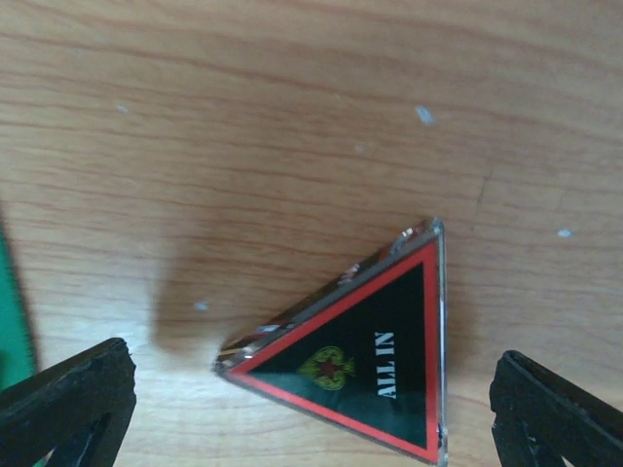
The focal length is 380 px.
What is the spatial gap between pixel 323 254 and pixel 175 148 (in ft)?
0.15

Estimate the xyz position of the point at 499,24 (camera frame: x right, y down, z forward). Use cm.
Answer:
(4.4, -4.8, 8.7)

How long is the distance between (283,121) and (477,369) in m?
0.09

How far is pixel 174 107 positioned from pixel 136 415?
0.288 feet

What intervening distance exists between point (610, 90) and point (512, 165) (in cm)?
2.8

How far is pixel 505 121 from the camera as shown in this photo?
0.09m

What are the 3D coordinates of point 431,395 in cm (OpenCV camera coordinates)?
(3.1, 4.2, 9.8)

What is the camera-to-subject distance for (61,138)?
94 millimetres

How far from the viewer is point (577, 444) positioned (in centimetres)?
6.6

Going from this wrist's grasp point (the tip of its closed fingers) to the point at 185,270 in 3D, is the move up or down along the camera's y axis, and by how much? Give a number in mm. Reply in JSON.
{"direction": "up", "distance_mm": 22}

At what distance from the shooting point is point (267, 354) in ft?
0.32

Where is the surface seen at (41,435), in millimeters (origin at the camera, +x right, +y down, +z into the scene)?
(-46, 35, 65)

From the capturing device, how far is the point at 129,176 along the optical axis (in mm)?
96

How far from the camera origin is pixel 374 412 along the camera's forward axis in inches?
3.88

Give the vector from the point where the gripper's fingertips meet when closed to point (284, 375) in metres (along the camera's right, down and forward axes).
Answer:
(-0.008, 0.004, 0.002)

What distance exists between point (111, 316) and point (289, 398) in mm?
53

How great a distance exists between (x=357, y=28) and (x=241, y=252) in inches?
2.41

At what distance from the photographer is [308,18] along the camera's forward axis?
0.288 feet

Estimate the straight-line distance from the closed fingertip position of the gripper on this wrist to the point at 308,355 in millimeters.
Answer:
3

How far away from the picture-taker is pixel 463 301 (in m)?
0.10

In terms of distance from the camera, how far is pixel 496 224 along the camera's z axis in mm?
97

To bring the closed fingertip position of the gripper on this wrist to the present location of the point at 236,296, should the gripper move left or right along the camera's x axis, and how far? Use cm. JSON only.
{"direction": "left", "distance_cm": 2.2}
